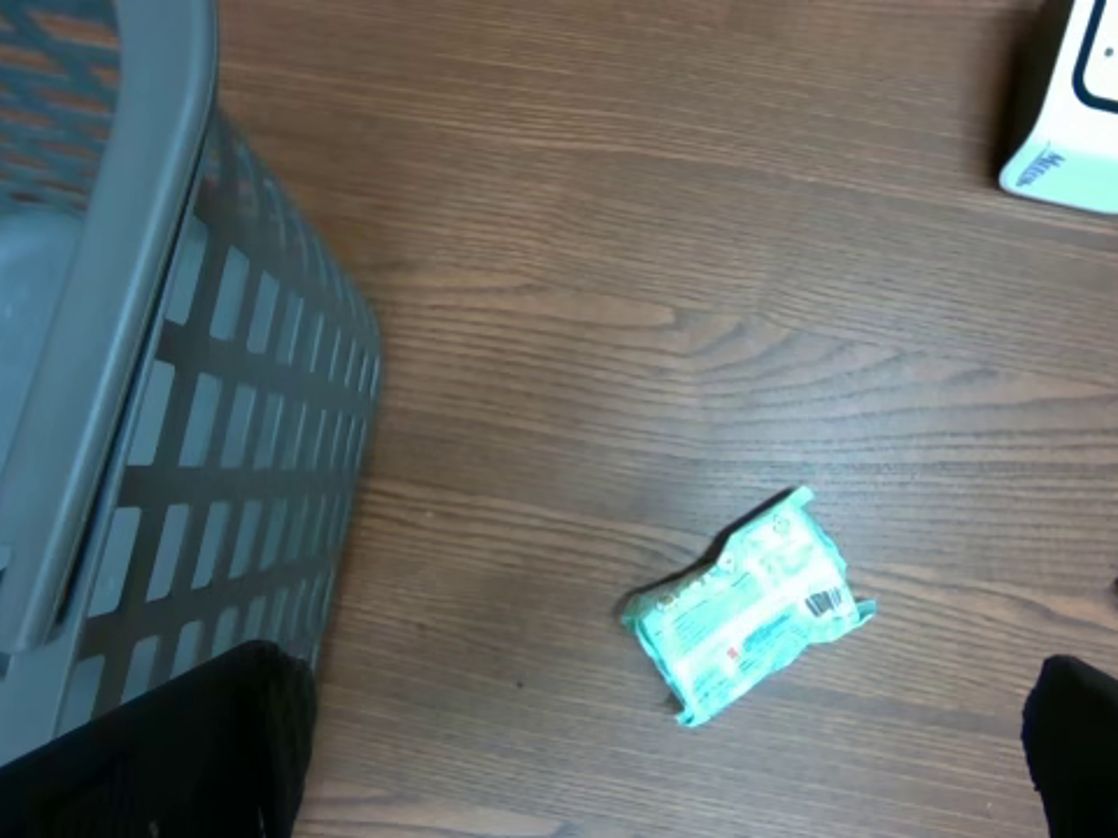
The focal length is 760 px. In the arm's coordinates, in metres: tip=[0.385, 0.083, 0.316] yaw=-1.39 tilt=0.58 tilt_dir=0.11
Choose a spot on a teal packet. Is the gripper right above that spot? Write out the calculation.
Teal packet: pixel (730, 620)
Spot straight below the gripper: (633, 552)
Gap right in the picture ~ 0.049 m
Gap up in the picture ~ -0.032 m
Picture right, in the arm's axes = (cos(yaw), sin(yaw)) = (cos(-1.39), sin(-1.39)) = (0.180, -0.984)
Picture up, in the arm's axes = (-sin(yaw), cos(yaw)) = (0.984, 0.180)
Move = gap right * picture right + gap up * picture up = 0.049 * (0.180, -0.984) + (-0.032) * (0.984, 0.180) = (-0.023, -0.054) m
Target = tip + move = (0.385, 0.083) + (-0.023, -0.054) = (0.362, 0.029) m
Length of the move = sqrt((-0.023)**2 + (-0.054)**2) = 0.059 m
Lined up (within 0.02 m)? 0.059 >= 0.02, so no
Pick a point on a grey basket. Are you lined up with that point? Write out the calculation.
Grey basket: pixel (143, 254)
Spot straight below the gripper: (633, 552)
Gap right in the picture ~ -0.093 m
Gap up in the picture ~ 0.067 m
Picture right, in the arm's axes = (cos(yaw), sin(yaw)) = (cos(-1.39), sin(-1.39)) = (0.180, -0.984)
Picture up, in the arm's axes = (-sin(yaw), cos(yaw)) = (0.984, 0.180)
Move = gap right * picture right + gap up * picture up = -0.093 * (0.180, -0.984) + 0.067 * (0.984, 0.180) = (0.049, 0.104) m
Target = tip + move = (0.385, 0.083) + (0.049, 0.104) = (0.434, 0.187) m
Length of the move = sqrt(0.049**2 + 0.104**2) = 0.115 m
Lined up (within 0.02 m)? 0.115 >= 0.02, so no
